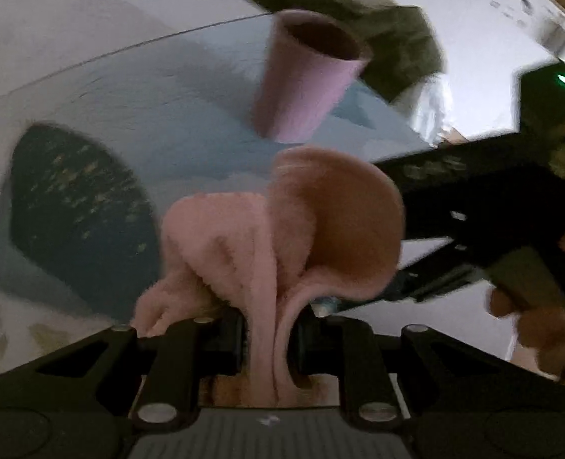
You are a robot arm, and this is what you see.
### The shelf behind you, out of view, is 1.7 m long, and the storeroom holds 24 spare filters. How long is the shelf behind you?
1.7 m

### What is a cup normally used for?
Holding drinks

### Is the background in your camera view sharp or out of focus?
The background looks soft and out of focus.

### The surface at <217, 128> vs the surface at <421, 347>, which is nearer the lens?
surface at <421, 347>

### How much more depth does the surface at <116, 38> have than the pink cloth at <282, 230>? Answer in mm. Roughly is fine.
217

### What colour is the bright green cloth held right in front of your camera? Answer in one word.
Pink

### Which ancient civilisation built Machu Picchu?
The Inca

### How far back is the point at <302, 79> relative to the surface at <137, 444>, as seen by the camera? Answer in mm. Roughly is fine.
211

